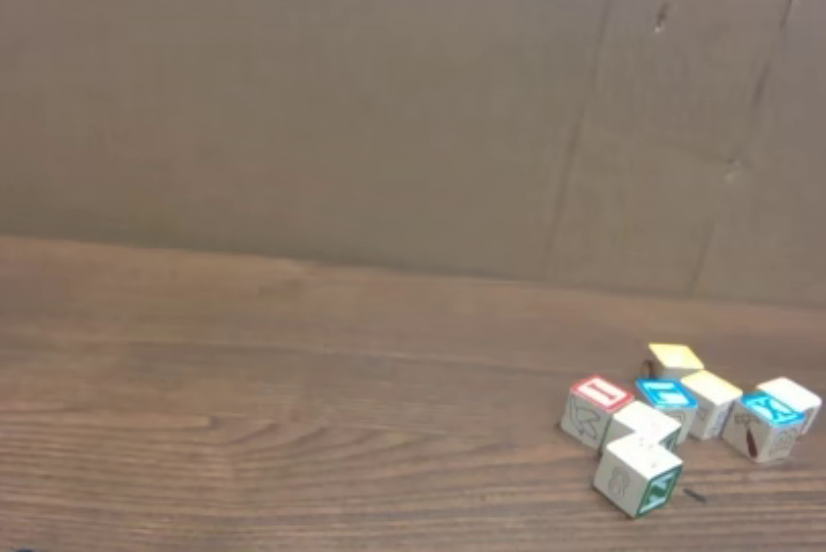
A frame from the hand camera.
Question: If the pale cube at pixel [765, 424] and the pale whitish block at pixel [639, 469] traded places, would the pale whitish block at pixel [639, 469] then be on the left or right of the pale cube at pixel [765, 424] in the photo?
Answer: right

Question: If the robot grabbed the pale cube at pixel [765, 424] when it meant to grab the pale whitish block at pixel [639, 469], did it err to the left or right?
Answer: right

